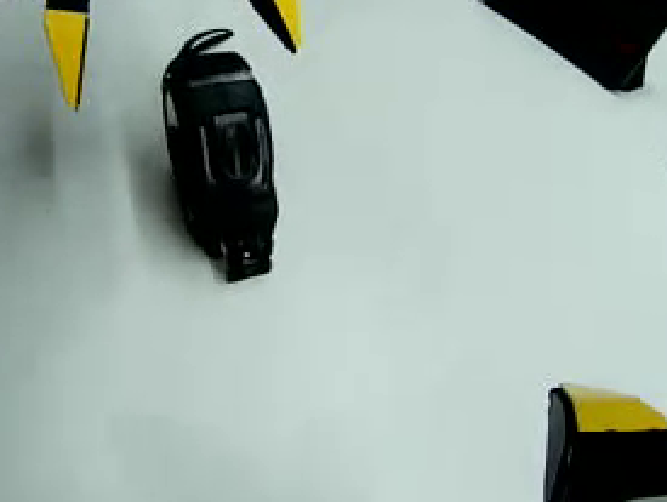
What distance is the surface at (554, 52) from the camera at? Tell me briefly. About 511 mm.
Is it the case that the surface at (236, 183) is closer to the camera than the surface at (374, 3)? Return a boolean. True
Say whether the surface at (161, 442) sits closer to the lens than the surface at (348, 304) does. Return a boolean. True
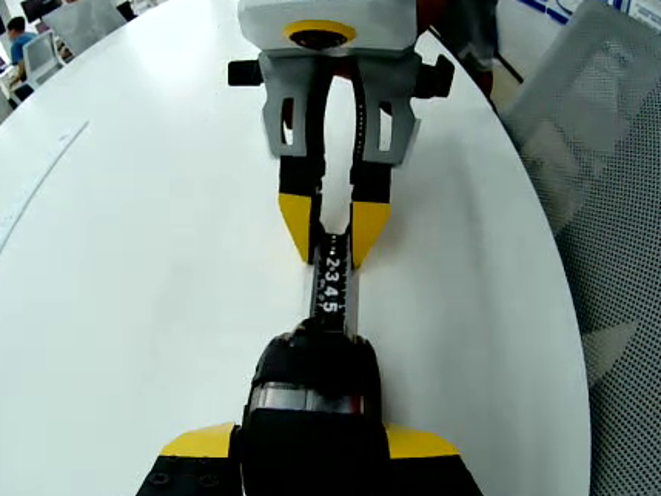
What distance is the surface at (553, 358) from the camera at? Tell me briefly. About 164 mm.
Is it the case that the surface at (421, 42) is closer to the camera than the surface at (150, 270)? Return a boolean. False
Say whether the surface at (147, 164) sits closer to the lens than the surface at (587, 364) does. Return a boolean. False
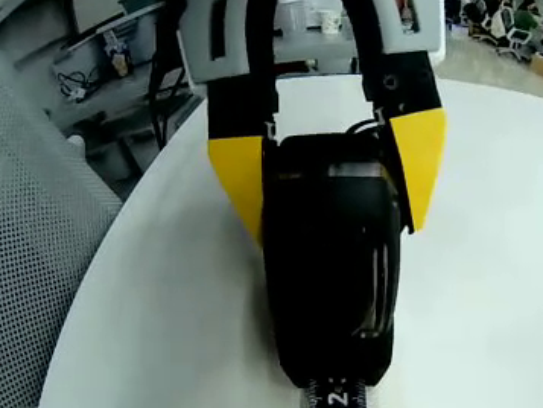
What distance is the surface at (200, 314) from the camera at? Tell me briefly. About 163 mm.
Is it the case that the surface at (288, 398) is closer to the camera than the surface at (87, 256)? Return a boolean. True
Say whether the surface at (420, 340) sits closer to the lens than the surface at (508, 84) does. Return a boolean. True
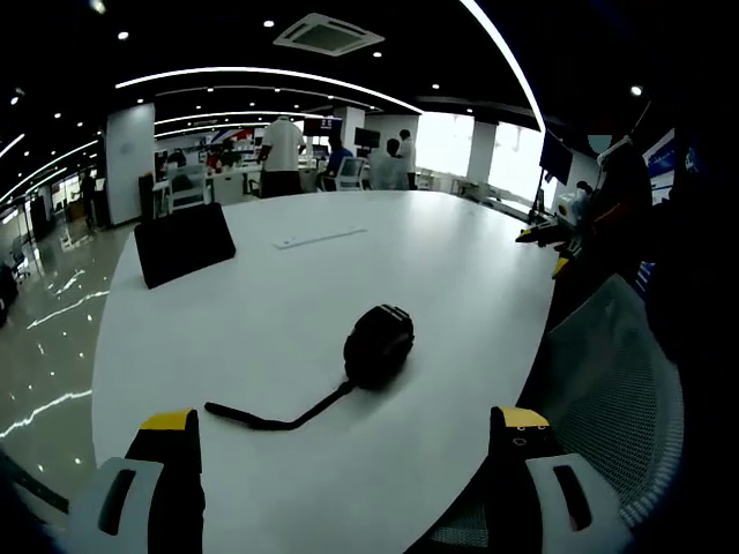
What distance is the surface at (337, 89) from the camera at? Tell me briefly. About 4322 mm.
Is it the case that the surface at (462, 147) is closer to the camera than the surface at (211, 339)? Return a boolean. False
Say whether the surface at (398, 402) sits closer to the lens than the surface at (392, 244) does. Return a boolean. True
